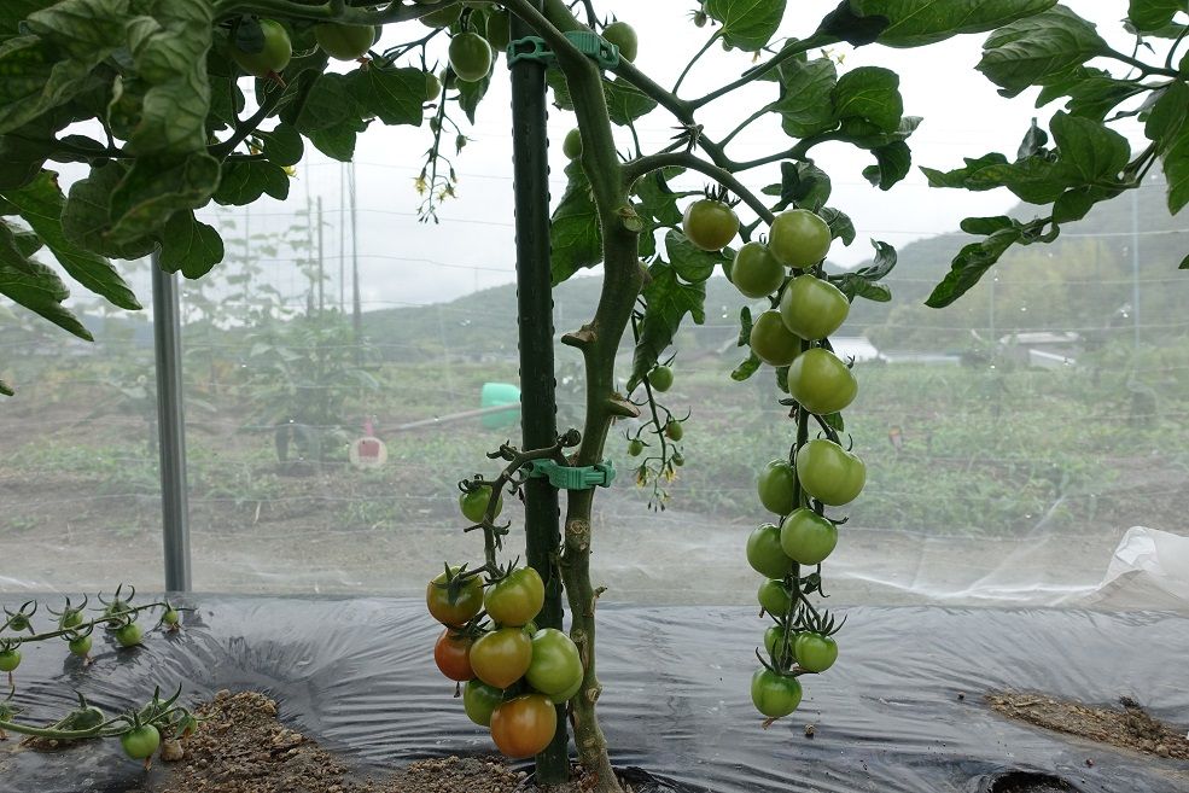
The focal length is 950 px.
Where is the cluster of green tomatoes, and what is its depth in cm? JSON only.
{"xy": [809, 458], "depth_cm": 46.2}
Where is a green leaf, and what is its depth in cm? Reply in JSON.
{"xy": [664, 315], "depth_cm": 61.9}
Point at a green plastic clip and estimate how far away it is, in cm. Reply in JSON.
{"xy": [576, 39], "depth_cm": 49.1}
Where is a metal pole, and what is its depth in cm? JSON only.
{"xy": [172, 427], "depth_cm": 125.7}
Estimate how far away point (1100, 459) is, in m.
1.609
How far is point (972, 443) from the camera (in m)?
1.637
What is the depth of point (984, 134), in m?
1.533
